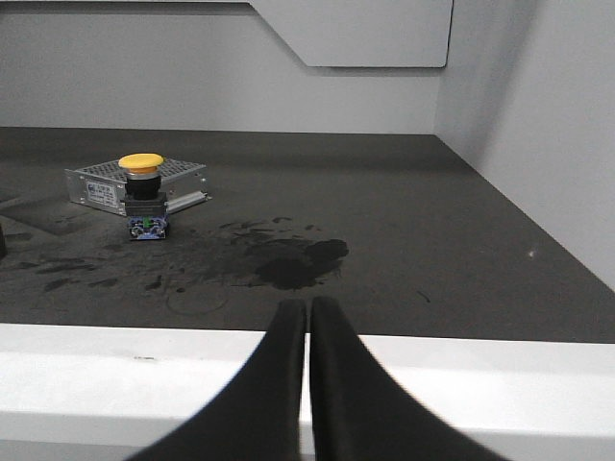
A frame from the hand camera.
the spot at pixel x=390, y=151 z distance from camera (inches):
32
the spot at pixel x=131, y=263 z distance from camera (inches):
16
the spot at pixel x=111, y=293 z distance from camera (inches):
14
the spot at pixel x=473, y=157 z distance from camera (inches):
28
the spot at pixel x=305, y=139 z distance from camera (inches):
36
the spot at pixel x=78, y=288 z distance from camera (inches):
14
